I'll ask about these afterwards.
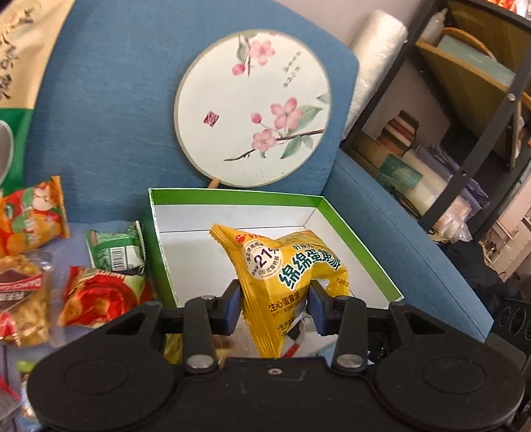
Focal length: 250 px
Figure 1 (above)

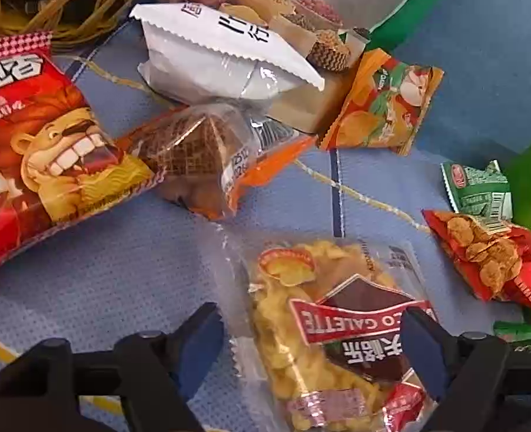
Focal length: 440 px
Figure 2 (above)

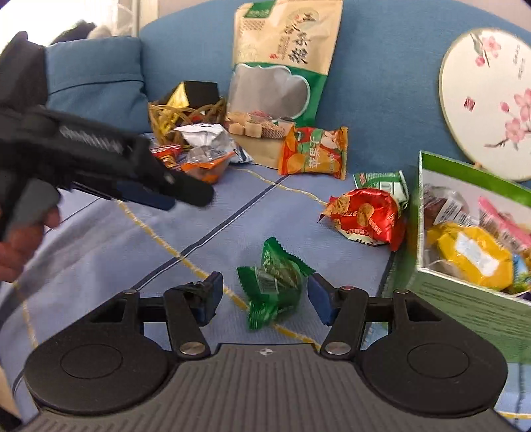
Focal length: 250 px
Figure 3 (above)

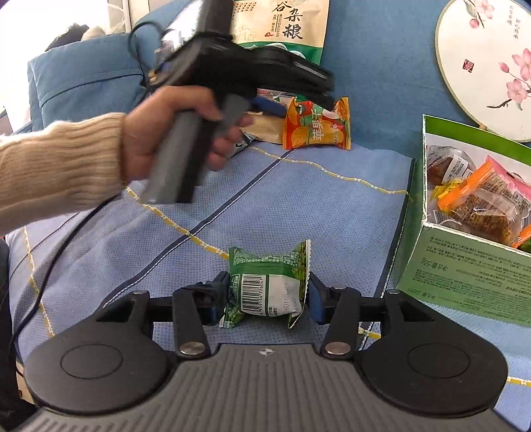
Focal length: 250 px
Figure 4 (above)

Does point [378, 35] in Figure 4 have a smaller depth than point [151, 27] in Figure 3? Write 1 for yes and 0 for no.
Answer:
1
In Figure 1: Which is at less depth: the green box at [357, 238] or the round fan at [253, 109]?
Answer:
the round fan
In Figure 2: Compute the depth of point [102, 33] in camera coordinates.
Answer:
23.4 cm
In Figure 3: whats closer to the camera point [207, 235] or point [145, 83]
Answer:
point [207, 235]
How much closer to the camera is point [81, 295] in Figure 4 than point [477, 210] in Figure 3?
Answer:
7.8 cm
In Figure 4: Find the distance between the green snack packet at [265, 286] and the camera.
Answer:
11.8 cm
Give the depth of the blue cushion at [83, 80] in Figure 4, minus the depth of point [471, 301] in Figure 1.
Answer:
12.6 cm
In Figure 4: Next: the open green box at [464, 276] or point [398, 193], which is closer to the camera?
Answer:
the open green box at [464, 276]
